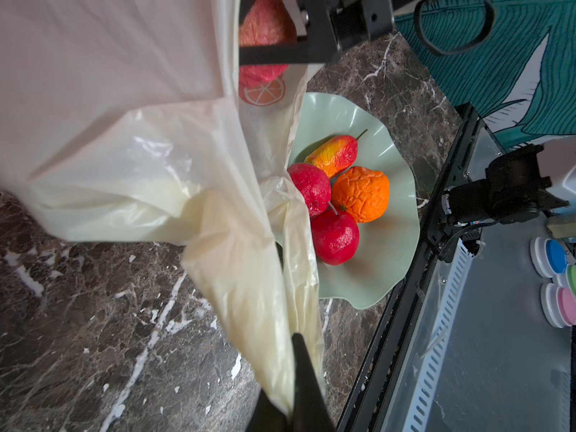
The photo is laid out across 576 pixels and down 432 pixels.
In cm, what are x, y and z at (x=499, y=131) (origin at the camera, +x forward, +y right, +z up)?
(59.2, 52.6, 19.7)

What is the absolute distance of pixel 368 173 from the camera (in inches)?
11.20

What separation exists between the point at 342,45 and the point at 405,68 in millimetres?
466

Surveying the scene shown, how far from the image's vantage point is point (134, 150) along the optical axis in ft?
0.20

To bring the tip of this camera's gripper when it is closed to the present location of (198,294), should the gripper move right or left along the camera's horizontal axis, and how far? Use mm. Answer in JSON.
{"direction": "left", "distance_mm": 87}

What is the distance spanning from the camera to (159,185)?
6.8cm

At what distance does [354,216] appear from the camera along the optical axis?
0.29 meters

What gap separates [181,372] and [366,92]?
1.466 ft

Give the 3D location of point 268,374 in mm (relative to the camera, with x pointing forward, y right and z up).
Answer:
(67, -5, -40)

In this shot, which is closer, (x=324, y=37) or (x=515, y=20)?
(x=324, y=37)

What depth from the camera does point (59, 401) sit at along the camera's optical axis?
182mm

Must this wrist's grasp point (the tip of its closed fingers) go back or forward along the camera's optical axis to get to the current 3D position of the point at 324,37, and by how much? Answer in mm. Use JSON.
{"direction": "forward", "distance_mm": 19}

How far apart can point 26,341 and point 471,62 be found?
0.81 meters

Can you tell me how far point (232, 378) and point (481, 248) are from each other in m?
0.50

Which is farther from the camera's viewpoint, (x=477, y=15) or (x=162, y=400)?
(x=477, y=15)

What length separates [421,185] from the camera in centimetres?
43.0

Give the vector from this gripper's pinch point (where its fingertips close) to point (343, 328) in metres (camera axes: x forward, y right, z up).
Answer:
(0.204, 0.067, -0.081)

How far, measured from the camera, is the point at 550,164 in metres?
0.29

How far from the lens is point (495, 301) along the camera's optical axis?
0.45 metres

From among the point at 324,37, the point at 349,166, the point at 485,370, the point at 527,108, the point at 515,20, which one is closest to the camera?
the point at 324,37

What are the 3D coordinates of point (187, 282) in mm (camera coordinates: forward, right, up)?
(235, -96, -59)

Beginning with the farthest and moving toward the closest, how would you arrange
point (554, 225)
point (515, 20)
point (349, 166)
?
point (554, 225) > point (515, 20) > point (349, 166)

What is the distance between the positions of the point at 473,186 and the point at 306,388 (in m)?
0.45

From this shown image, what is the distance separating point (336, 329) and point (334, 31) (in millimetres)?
280

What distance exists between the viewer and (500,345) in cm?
43.1

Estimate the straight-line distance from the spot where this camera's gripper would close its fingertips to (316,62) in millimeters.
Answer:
128

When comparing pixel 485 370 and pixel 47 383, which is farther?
pixel 485 370
